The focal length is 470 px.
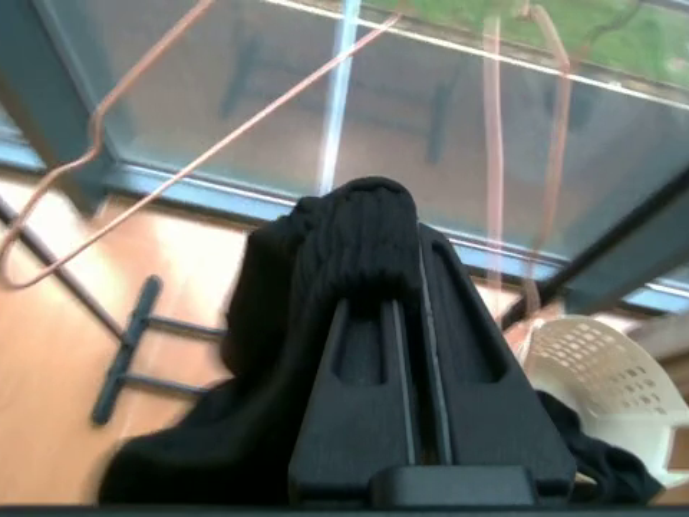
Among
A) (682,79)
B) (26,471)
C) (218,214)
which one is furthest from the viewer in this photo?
(218,214)

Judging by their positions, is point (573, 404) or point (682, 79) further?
point (573, 404)

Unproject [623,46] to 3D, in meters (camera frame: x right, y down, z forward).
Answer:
(0.495, -0.376, 0.786)

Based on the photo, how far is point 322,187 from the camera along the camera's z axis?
1.368 metres

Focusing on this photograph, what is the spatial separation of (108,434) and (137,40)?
0.918 meters

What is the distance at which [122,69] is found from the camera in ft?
3.636

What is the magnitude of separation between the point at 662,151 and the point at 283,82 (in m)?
0.854

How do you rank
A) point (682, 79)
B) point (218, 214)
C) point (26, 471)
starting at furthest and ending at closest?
point (218, 214) > point (26, 471) > point (682, 79)

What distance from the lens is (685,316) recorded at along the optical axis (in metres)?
1.138

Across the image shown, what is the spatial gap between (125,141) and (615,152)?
1.295m

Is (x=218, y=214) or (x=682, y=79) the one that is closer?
(x=682, y=79)

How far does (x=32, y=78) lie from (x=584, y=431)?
1.609m

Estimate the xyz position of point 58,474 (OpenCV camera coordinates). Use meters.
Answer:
(-0.663, 0.502, 1.088)

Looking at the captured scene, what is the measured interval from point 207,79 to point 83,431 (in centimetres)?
89.2

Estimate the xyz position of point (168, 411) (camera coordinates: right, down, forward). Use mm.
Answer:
(-442, 386, 1179)

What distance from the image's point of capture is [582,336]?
3.746 ft

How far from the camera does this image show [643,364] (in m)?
1.078

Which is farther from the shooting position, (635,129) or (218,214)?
(218,214)

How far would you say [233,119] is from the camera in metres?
1.181

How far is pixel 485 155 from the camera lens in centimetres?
110.5

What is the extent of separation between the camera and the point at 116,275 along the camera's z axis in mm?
1325

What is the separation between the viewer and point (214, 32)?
0.950 metres

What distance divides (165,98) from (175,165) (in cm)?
28.5
